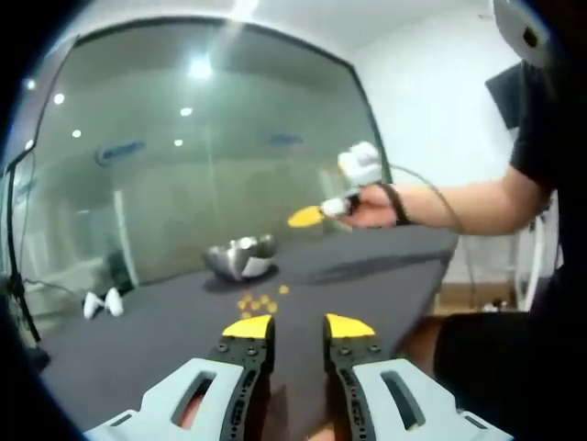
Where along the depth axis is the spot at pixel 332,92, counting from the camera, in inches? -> 48.3 in
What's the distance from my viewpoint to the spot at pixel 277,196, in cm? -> 92.5 cm
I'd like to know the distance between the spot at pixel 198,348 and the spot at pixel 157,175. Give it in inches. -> 27.0 in
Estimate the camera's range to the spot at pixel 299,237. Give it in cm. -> 98.4 cm
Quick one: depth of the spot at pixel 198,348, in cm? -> 18.5 cm
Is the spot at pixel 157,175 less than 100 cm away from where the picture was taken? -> Yep
